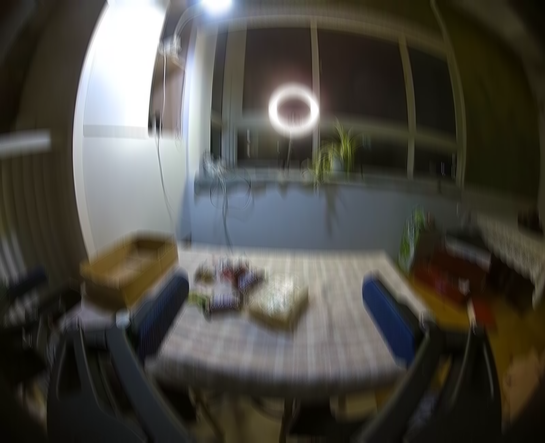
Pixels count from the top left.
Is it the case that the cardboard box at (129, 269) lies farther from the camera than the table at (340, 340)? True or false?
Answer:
true
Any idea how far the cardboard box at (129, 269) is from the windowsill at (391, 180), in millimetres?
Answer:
roughly 1116 millimetres
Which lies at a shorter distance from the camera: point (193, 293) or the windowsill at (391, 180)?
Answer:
point (193, 293)
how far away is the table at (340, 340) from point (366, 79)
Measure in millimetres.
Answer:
roughly 1900 millimetres
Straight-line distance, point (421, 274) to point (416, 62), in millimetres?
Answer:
roughly 1937 millimetres
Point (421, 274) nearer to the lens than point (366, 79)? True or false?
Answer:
true
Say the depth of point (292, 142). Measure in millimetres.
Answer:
roughly 1070 millimetres
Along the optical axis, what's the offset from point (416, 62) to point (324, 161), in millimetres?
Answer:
roughly -354 millimetres
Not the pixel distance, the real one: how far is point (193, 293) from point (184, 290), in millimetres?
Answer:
roughly 345 millimetres
